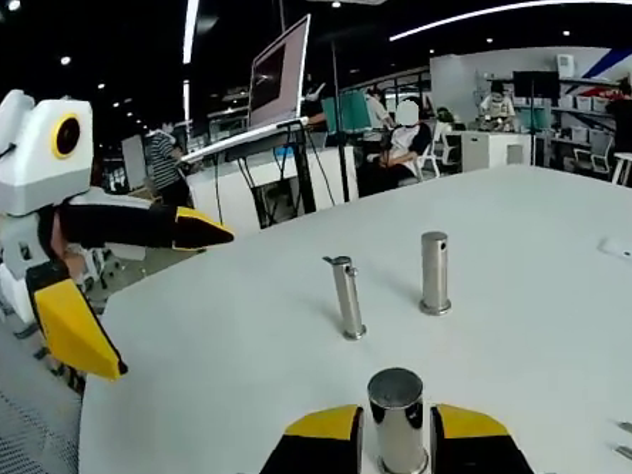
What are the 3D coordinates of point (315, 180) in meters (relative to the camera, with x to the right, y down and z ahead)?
(-0.013, -0.394, 2.075)

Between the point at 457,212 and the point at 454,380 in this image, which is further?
the point at 457,212

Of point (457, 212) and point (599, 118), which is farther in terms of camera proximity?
point (599, 118)

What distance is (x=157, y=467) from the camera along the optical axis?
0.414ft

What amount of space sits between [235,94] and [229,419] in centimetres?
527.1

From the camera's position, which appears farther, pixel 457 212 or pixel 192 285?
pixel 457 212

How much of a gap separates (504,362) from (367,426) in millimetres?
98

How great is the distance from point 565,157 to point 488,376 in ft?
17.098

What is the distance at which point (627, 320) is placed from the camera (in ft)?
0.452

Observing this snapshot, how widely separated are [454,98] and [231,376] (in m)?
6.213

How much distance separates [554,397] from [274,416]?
17.0cm

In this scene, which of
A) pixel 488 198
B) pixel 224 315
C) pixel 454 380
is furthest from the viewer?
pixel 488 198

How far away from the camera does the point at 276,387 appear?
18.1 cm

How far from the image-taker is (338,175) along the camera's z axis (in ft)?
6.913

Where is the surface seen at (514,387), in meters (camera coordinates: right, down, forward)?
(0.114, 0.088, 0.132)

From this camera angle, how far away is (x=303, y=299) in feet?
0.922

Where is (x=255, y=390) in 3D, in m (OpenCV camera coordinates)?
(-0.045, 0.100, 0.182)

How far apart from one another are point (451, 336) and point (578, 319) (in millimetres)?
111

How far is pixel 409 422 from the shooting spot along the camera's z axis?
88mm

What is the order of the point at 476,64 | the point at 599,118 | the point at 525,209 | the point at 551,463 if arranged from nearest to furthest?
1. the point at 551,463
2. the point at 525,209
3. the point at 599,118
4. the point at 476,64

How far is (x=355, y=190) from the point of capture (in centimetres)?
230.0

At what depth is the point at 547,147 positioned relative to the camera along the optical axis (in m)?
3.702

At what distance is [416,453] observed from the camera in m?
0.096
